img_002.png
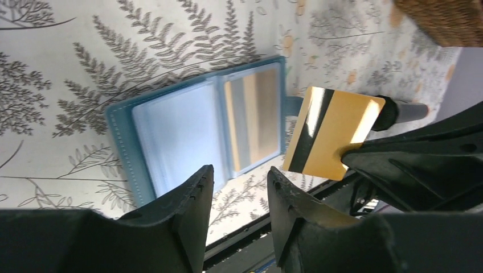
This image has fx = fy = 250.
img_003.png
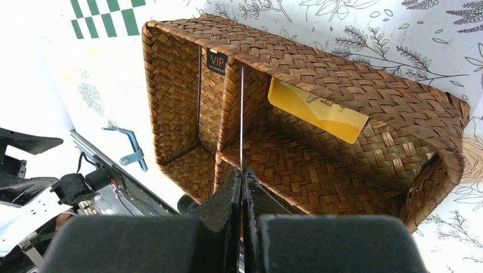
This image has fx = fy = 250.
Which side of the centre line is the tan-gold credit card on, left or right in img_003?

Right

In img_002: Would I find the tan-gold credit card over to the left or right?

Right

